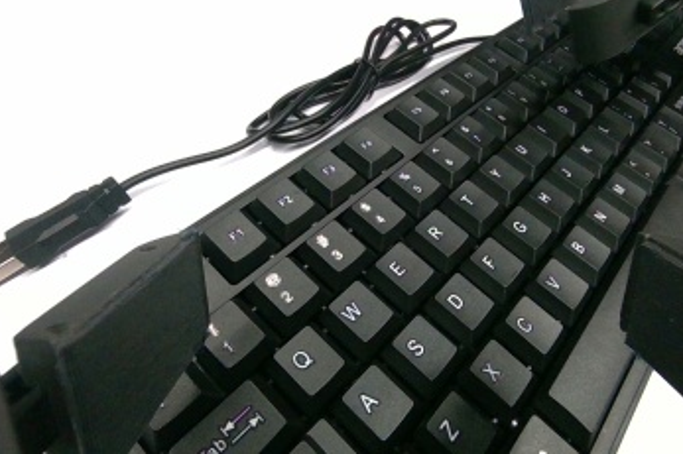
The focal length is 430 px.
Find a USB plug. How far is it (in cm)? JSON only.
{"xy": [50, 232], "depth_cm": 12.9}
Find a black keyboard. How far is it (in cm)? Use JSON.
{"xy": [418, 258], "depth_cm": 13.0}
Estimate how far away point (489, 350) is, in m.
0.12
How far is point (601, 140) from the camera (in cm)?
17.8
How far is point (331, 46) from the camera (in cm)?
22.4
